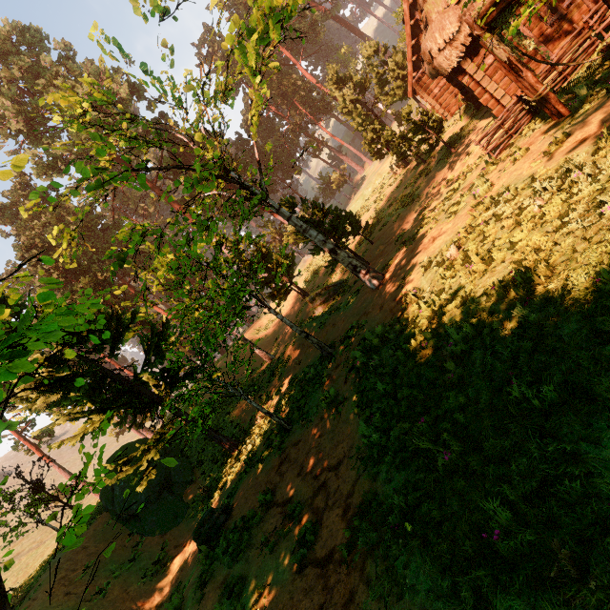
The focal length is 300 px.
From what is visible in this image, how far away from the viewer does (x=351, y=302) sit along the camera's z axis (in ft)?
48.6

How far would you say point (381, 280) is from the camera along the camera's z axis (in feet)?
42.4

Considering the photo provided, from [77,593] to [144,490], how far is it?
4356 mm

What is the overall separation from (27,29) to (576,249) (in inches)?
2331

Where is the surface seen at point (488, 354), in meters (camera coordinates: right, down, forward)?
(3.05, 0.82, 5.07)

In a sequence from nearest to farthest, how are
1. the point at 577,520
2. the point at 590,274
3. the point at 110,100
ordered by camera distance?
the point at 577,520, the point at 590,274, the point at 110,100

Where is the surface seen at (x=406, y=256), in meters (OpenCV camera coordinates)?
(4.10, -1.95, 12.33)

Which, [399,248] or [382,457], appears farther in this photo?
[399,248]

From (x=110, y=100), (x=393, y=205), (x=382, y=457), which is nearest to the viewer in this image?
(x=382, y=457)

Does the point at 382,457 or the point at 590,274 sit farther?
the point at 382,457

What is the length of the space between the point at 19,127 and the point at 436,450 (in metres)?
50.5

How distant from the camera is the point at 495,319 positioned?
539 cm

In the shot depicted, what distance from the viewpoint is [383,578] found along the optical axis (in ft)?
13.5

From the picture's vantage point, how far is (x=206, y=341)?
941 cm

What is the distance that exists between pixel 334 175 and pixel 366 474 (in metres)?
50.3

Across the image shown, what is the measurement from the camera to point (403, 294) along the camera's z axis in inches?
374

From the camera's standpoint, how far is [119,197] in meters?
57.9

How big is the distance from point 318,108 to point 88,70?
3355cm

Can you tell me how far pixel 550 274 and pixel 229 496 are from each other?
13.7 metres

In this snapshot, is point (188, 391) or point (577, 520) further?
point (188, 391)

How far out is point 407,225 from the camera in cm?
1658

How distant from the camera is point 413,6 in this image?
18578mm

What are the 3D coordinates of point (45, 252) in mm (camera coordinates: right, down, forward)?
(-28980, -5902, 34031)
